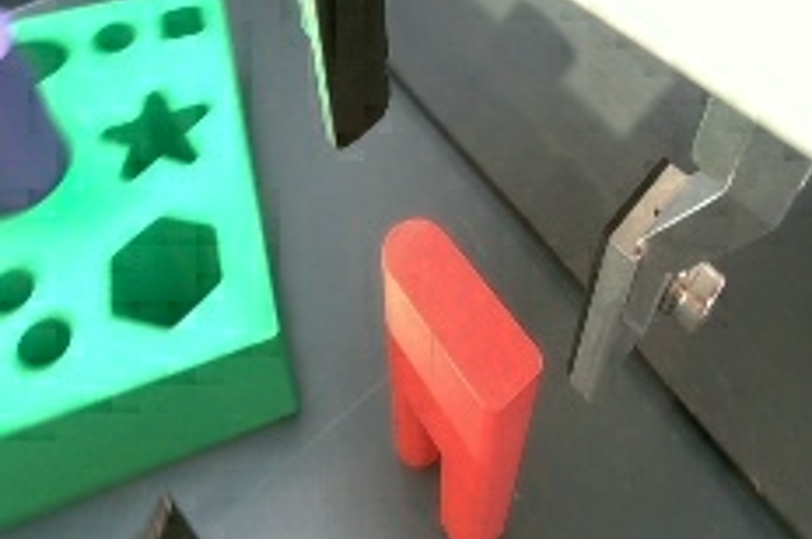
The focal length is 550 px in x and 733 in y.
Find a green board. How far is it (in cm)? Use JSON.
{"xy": [141, 327], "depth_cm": 23.0}
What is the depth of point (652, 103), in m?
0.280
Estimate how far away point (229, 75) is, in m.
0.310
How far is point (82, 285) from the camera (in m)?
0.240
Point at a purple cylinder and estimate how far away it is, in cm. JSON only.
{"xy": [33, 148], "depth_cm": 25.2}
